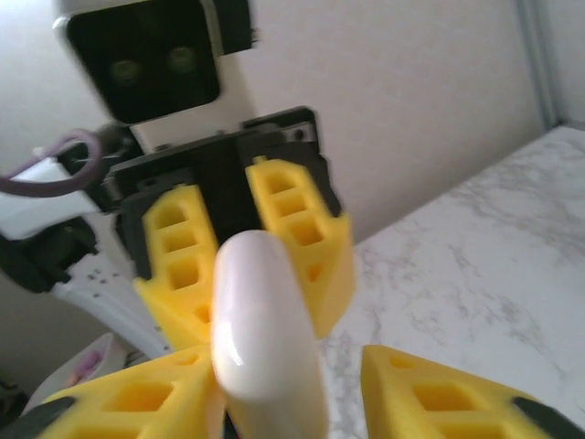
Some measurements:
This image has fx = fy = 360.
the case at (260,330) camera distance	2.8 inches
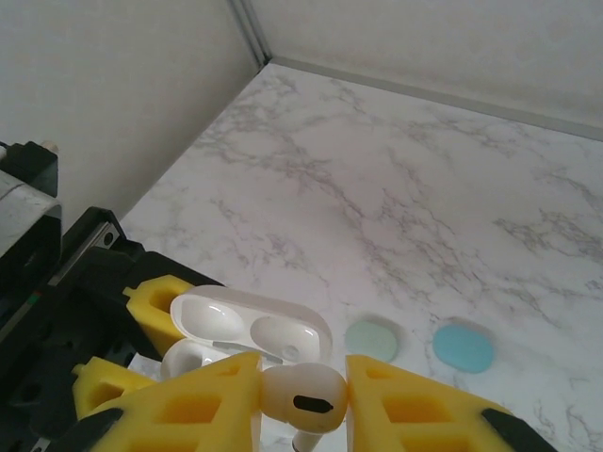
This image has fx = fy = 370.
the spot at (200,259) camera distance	22.8 inches
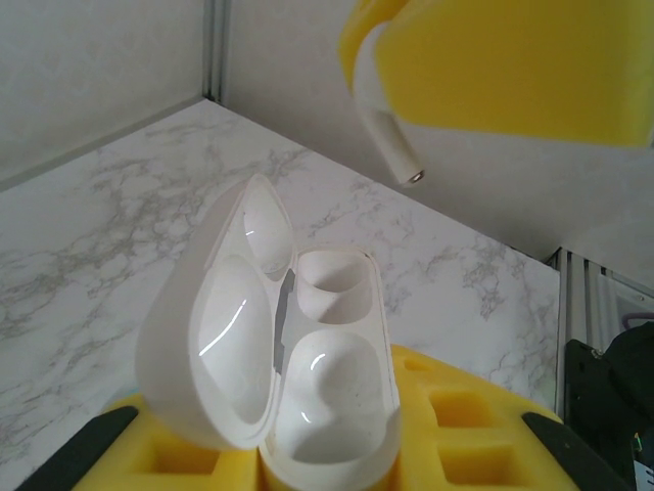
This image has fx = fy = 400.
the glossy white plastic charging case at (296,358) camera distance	2.6 inches
